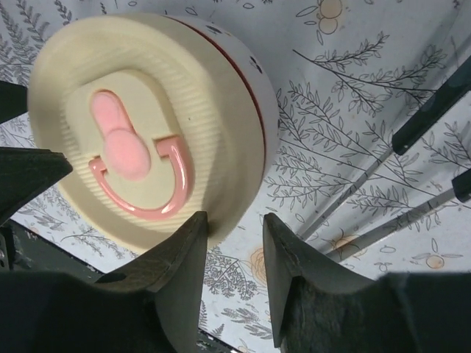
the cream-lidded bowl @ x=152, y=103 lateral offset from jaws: left: 3 cm
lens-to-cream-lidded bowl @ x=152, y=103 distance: 13 cm
